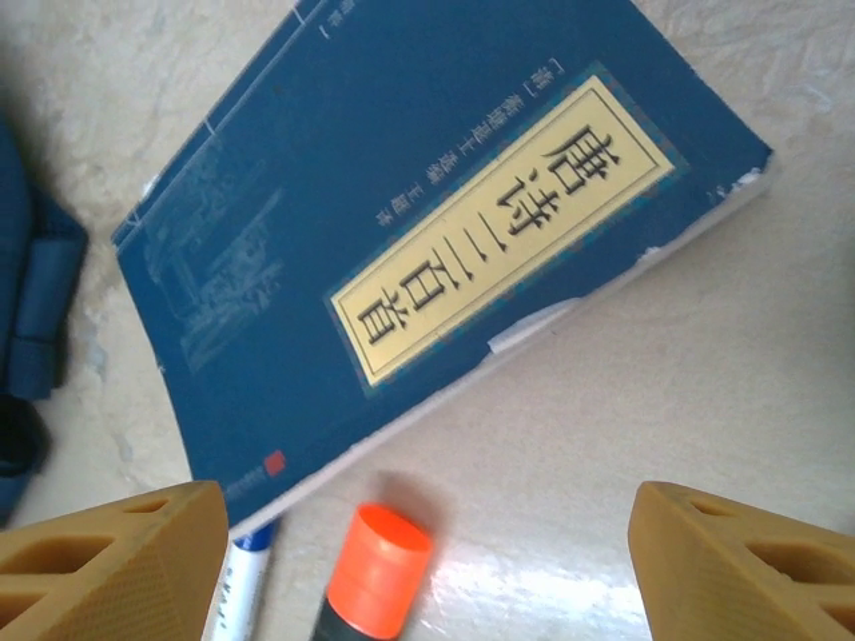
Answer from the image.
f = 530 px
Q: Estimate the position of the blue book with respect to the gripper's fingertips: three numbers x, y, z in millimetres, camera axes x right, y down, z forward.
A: (-2, -72, 50)
